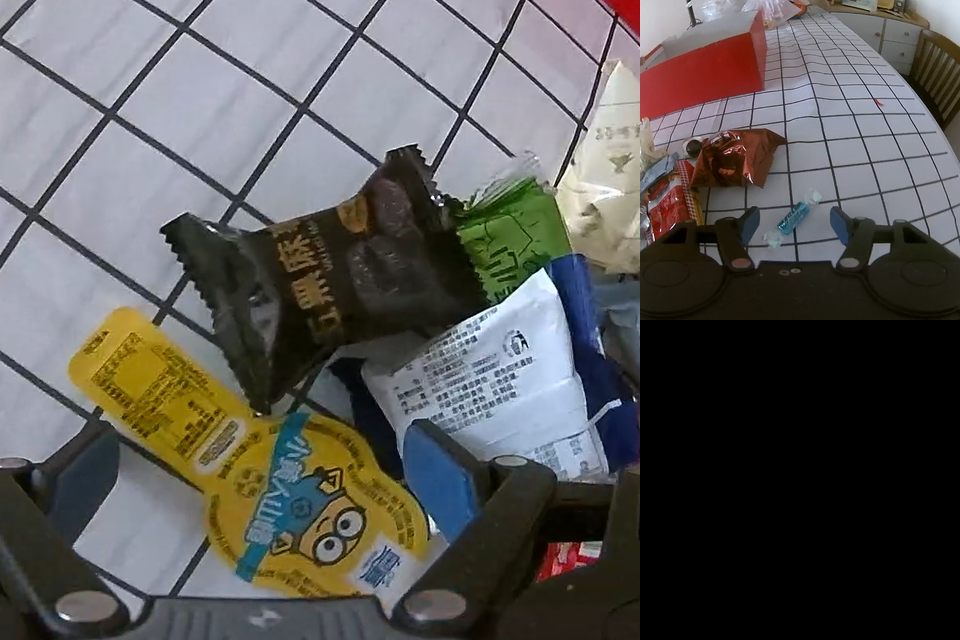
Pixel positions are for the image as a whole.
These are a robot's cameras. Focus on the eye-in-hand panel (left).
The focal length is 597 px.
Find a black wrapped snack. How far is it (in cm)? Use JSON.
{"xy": [325, 277], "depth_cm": 14.6}
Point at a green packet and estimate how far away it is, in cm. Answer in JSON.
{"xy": [508, 245], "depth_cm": 16.6}
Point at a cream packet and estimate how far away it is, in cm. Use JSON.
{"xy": [639, 189], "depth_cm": 16.9}
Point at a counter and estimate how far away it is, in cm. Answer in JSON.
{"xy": [111, 78], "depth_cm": 17.1}
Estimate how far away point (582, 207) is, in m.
0.188
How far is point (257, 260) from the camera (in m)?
0.147
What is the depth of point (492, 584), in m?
0.062
